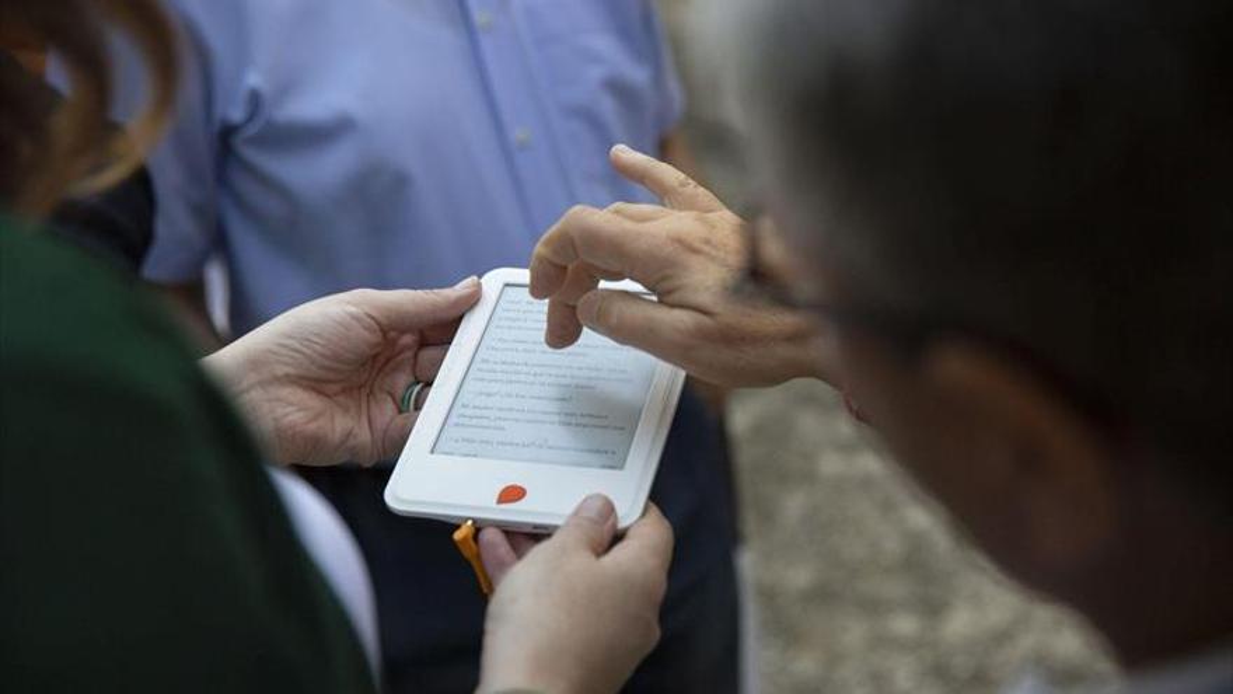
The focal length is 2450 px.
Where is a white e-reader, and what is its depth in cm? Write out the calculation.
Location: (534, 419)
Endpoints: (386, 487), (683, 372)
Size in the image = √((683 - 386)² + (487 - 372)²) = 318 px
Real size ≈ 13.5 cm
Depth = focal length × real size / size in the image = 2450 × 13.5 / 318 = 104.0 cm
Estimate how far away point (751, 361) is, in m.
1.049
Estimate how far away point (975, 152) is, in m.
0.716
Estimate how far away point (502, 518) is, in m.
1.002
